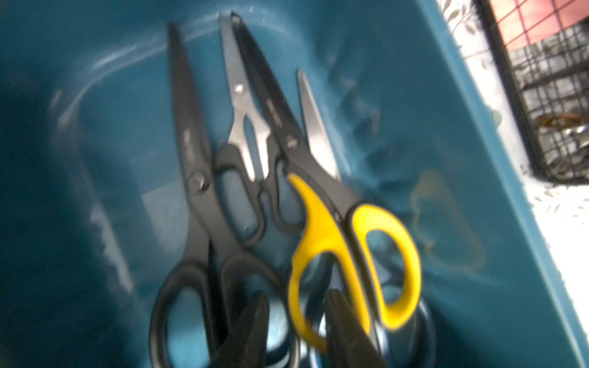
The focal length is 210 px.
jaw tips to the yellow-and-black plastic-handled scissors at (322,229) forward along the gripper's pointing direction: 0.6cm
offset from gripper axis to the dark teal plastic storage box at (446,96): Right by 4.2cm, up by 8.2cm
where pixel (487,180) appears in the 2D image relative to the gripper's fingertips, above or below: Above
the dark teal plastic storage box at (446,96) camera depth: 5.8cm
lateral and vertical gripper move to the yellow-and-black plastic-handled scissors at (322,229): Right by 1.2cm, up by 3.4cm
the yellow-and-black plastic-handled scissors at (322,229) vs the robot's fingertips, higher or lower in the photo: Higher
